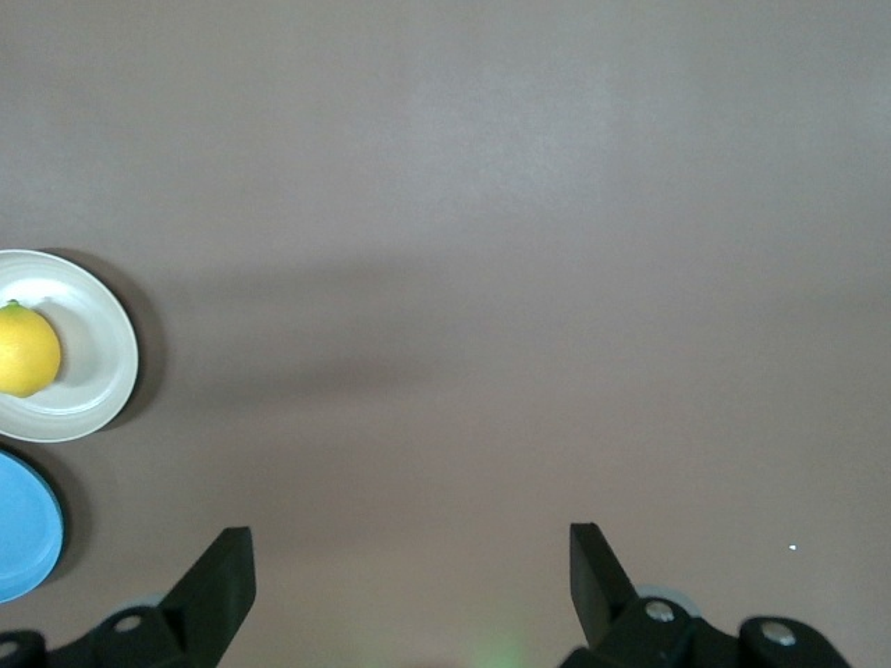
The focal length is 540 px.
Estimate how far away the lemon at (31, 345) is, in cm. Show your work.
Actual span ≈ 8.1 cm
Endpoints: (31, 309), (31, 394)
Span in the image = 394 − 309 = 85 px
Depth = focal length × actual span / span in the image = 540 × 8.1 / 85 = 51.5 cm
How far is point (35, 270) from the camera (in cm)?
52.1
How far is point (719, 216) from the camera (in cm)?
55.8
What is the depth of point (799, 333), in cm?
59.5
